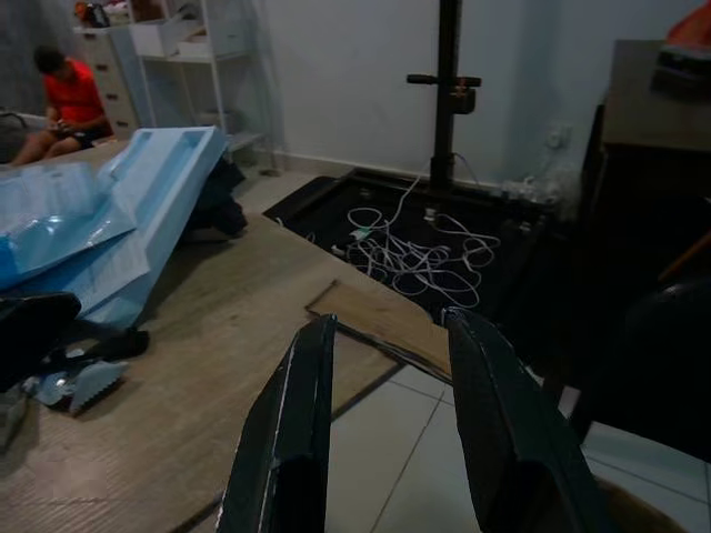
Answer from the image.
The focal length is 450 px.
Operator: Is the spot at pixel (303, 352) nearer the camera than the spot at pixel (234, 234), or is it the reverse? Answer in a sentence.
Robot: The spot at pixel (303, 352) is nearer the lens.
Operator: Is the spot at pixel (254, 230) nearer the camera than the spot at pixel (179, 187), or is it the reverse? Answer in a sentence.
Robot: The spot at pixel (179, 187) is nearer the lens.
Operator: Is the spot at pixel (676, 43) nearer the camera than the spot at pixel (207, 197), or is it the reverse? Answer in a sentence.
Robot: The spot at pixel (207, 197) is nearer the lens.
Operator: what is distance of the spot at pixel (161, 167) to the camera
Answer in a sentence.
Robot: I'd estimate 38.1 cm.
